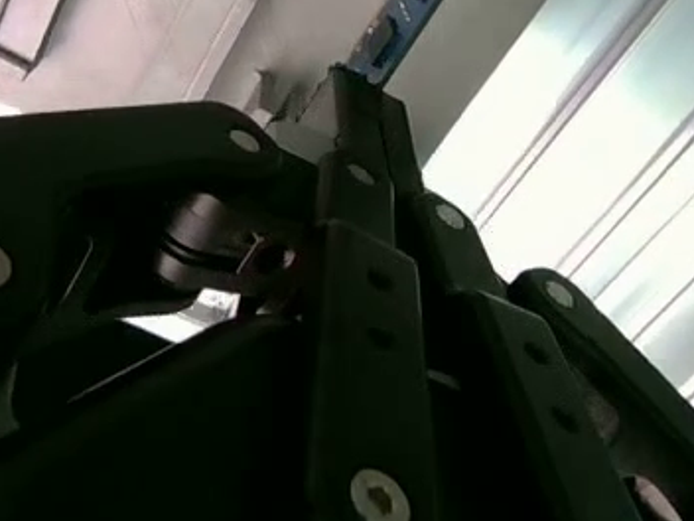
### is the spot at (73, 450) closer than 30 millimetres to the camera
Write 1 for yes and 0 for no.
0

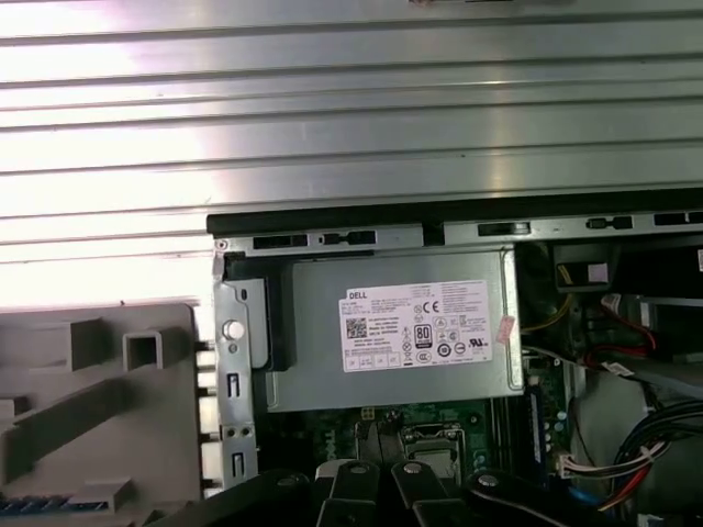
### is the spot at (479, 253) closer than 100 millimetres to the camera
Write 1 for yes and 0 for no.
0

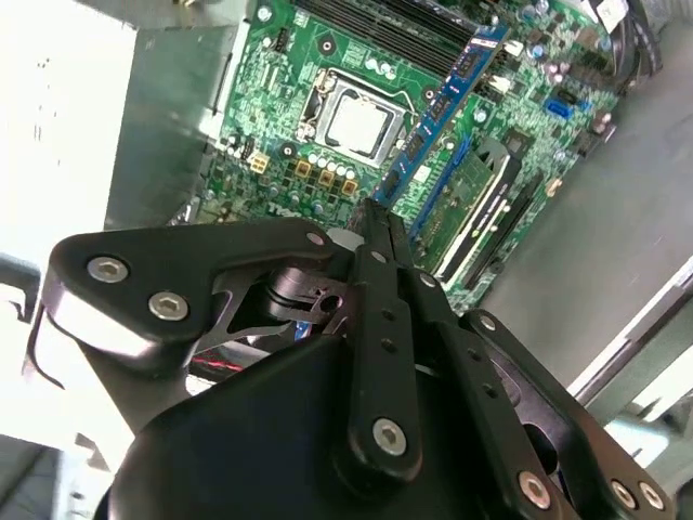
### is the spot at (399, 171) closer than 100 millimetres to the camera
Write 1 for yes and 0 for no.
0

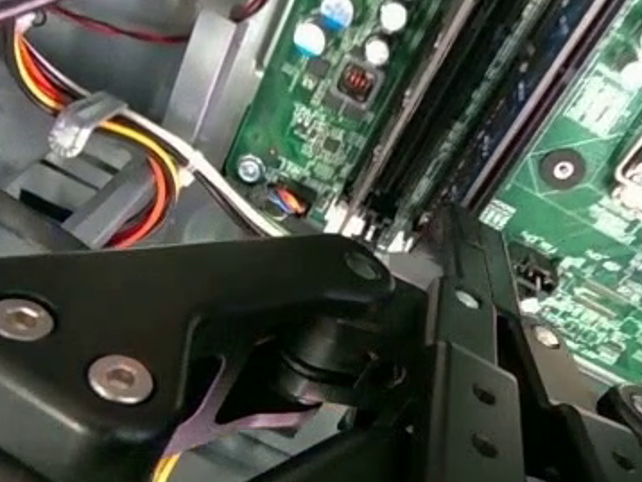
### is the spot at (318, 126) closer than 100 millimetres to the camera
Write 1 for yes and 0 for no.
0

